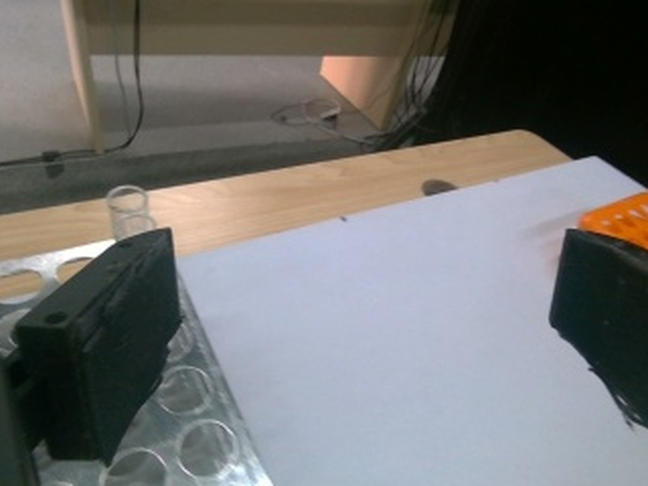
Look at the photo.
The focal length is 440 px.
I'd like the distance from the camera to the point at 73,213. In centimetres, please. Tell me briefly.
Somewhere near 33.6 centimeters.
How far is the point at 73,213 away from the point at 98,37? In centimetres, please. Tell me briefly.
Approximately 114.7 centimeters.
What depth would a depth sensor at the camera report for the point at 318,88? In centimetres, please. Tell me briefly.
Roughly 218.4 centimeters.
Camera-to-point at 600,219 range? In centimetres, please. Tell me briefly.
36.3 centimeters, roughly.
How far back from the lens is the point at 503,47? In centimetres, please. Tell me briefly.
132.5 centimeters from the camera.
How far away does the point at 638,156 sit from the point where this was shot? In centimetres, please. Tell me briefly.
Looks like 108.3 centimeters.
